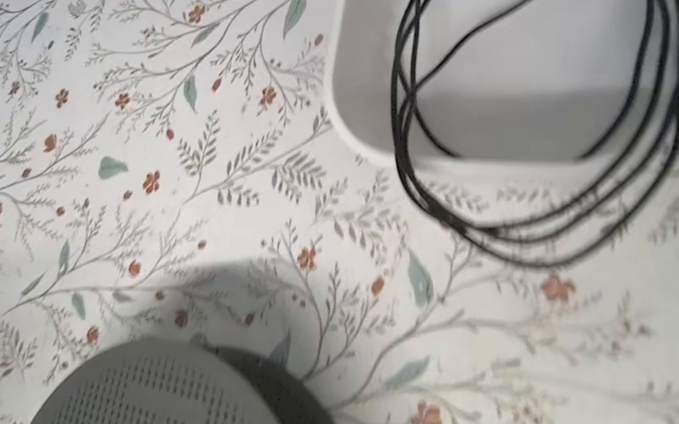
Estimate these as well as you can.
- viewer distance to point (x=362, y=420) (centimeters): 31
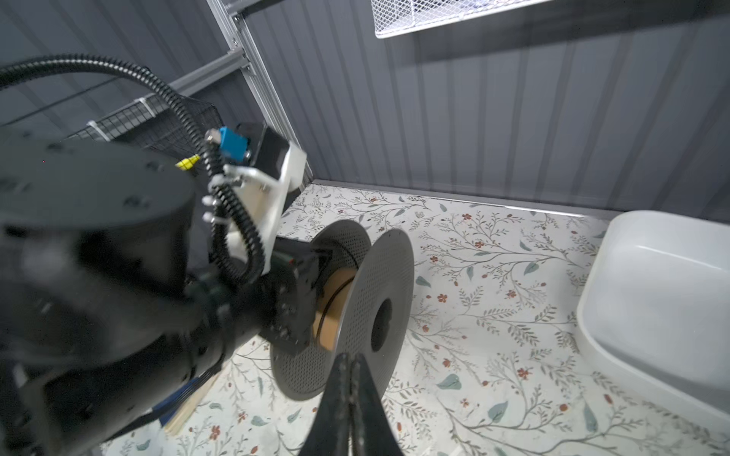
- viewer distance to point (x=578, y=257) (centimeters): 42
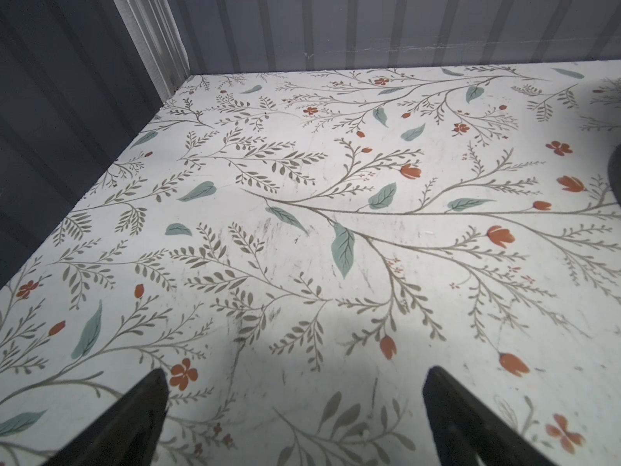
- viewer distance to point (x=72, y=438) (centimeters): 12
